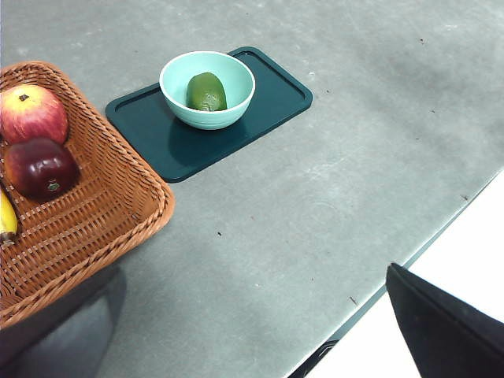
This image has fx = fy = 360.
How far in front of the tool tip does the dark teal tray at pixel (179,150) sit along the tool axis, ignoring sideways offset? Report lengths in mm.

342 mm

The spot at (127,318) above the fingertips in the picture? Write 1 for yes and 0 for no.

0

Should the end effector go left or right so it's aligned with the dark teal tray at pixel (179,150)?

left

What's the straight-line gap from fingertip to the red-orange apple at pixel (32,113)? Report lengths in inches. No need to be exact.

14 in

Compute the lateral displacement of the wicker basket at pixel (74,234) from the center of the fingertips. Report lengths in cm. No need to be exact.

left by 19 cm

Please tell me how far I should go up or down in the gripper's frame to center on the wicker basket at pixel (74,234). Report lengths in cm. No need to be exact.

down by 10 cm

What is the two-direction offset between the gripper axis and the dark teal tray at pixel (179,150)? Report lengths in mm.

left by 102 mm; down by 42 mm

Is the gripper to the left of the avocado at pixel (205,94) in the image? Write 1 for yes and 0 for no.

0

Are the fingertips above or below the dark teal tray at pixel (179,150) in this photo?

below

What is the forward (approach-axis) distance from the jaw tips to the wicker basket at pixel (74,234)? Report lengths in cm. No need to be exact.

23 cm

